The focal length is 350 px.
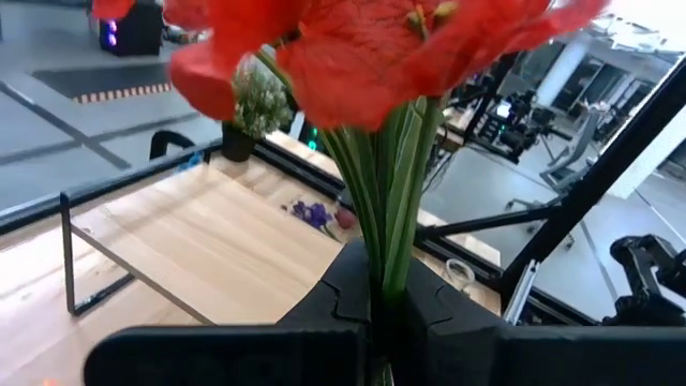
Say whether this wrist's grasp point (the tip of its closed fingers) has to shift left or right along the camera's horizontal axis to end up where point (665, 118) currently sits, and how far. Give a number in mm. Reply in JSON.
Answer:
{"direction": "right", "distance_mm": 489}

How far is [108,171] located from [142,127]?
0.563 meters

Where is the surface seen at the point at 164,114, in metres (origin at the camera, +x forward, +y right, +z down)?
(2.578, -1.352, -0.611)

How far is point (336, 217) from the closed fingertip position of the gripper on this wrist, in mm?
652

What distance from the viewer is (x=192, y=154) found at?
72.7cm

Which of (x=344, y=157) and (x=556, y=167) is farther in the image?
(x=556, y=167)

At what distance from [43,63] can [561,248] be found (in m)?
4.421

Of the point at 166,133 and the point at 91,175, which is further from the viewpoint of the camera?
the point at 91,175

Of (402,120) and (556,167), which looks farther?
(556,167)

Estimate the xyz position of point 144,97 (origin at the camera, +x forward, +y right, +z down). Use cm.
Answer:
(267.4, -156.4, -76.8)

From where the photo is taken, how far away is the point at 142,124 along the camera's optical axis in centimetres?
235.2

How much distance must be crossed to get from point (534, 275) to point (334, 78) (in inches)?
29.96

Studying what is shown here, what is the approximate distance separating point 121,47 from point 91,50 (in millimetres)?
229

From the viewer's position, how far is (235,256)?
1.264ft

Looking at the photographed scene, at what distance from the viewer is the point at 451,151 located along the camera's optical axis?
5.567 ft

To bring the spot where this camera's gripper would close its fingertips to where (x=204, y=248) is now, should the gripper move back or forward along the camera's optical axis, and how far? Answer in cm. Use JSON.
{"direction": "forward", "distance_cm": 26.9}

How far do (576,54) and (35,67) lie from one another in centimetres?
476.9

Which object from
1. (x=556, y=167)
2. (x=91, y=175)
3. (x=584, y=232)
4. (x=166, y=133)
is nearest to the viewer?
(x=166, y=133)

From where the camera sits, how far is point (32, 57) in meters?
2.526

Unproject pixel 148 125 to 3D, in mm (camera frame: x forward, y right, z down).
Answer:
(2368, -1354, -481)

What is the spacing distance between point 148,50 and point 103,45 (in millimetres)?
353

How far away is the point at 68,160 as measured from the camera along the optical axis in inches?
71.92

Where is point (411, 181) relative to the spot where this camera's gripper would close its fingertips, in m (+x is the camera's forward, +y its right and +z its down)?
(-0.025, 0.006, -0.022)

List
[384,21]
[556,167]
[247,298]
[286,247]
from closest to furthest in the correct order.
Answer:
[384,21] → [247,298] → [286,247] → [556,167]

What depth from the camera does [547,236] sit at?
0.675 metres

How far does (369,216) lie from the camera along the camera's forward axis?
3.41 inches

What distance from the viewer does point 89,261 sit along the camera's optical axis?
1.572 ft
